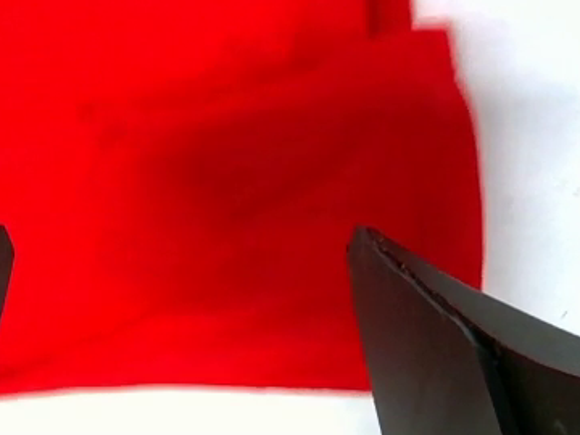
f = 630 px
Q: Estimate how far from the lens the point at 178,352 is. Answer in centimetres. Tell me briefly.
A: Estimated at 26.7cm.
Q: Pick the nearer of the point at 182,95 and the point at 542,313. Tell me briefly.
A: The point at 182,95, by the look of it.
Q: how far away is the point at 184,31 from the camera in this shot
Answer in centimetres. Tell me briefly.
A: I'd say 20.3cm.
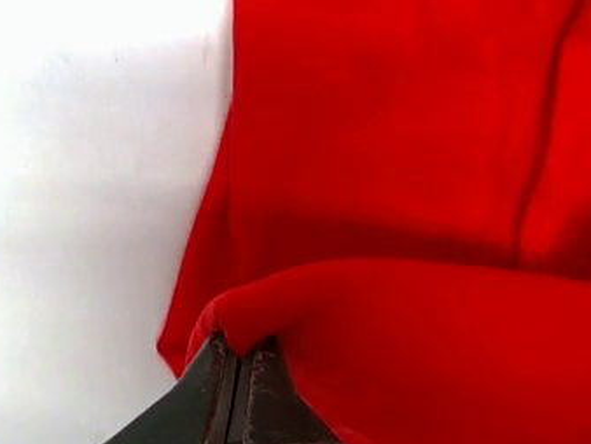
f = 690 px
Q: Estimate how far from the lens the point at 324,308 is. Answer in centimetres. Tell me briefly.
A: Estimated at 18.2cm.
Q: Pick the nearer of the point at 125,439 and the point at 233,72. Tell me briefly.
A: The point at 125,439, by the look of it.
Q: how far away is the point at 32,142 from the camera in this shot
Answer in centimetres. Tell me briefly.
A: I'd say 22.0cm.
